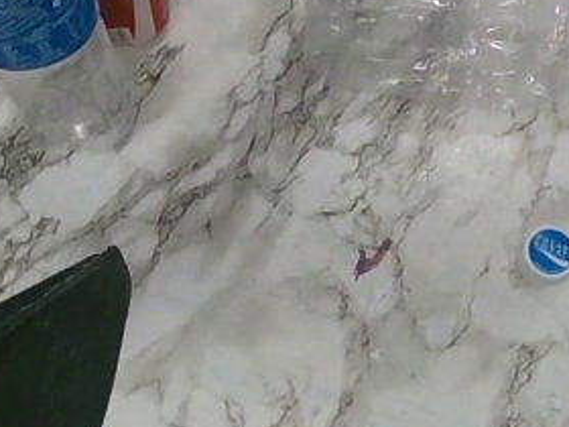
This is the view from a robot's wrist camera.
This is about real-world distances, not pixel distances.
### Compute the norm of the vector from pixel 411,102 to pixel 332,31. No need to be exact.
7 centimetres.

### distance from camera to pixel 228,3? No need to be exact.
49 centimetres.

### Give the depth of pixel 78,110 relative to the camera. No need to be exact.
42 centimetres.

### How far is pixel 301,261 from me, looking through this camera? No need to be exact.
43 centimetres.

### Range to pixel 478,344? No need to be exact.
41 centimetres.

### Depth to pixel 504,198, please. No need to be exact.
43 centimetres.

